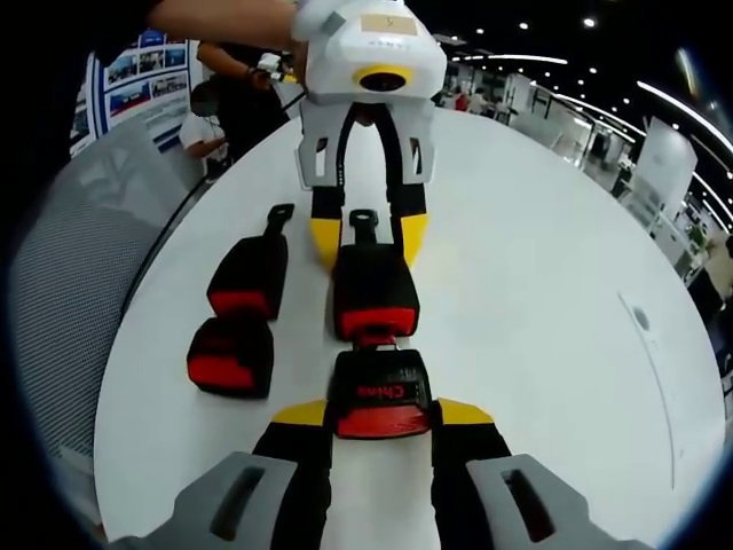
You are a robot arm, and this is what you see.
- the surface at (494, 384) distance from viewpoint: 5.4 in.
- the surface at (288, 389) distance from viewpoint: 5.2 in.
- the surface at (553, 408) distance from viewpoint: 4.8 in.
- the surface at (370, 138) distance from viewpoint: 18.9 in.
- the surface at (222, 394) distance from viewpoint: 4.7 in.
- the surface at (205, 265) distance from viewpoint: 7.7 in.
